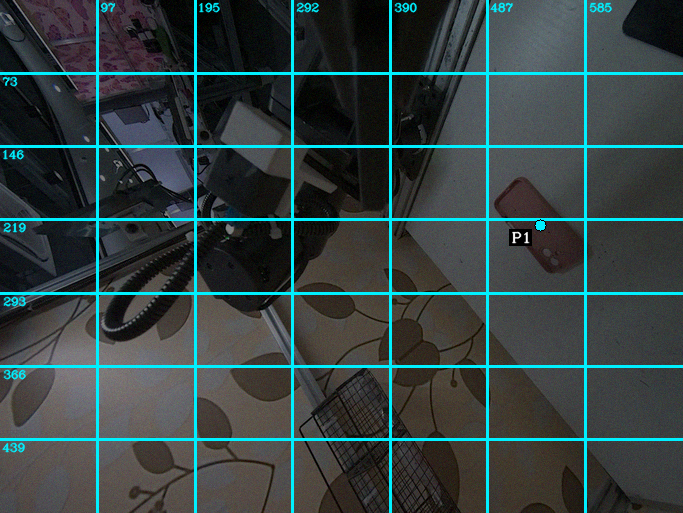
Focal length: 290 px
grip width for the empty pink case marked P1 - 74 millimetres
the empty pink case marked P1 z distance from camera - 461 millimetres
